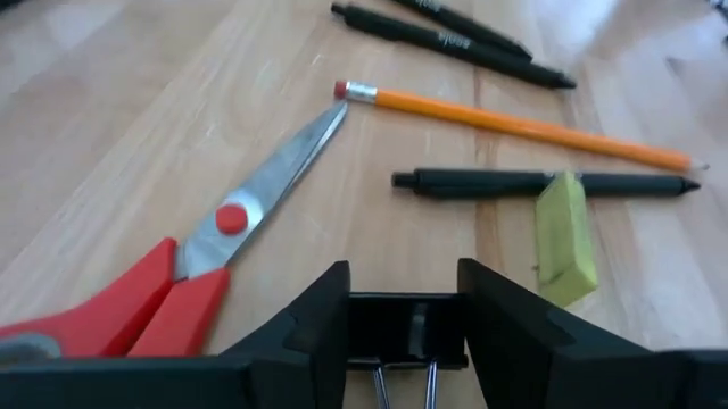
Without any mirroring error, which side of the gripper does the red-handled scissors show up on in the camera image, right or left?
Left
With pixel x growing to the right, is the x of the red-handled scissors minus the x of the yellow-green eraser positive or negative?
Negative
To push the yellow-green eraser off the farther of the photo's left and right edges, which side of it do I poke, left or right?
Right
